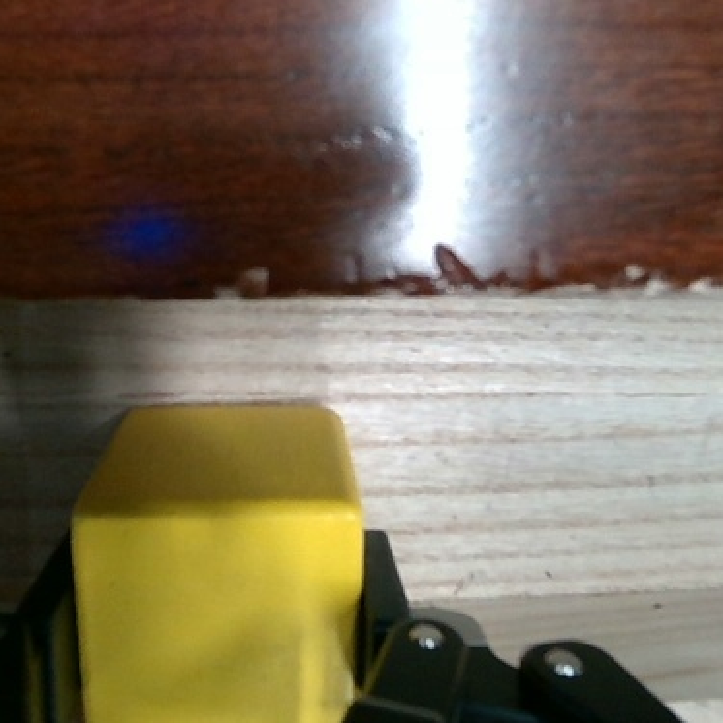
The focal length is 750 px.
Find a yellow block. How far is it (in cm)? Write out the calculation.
Location: (220, 518)
Edges: (76, 579), (361, 579)
Apparent span = 361 - 76 = 285 px
Real span ≈ 4.9 cm
Distance = focal length · real span / apparent span = 750 · 4.9 / 285 = 12.9 cm
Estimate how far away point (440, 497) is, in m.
0.182
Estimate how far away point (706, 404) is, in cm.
18.4
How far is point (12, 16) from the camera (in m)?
0.072
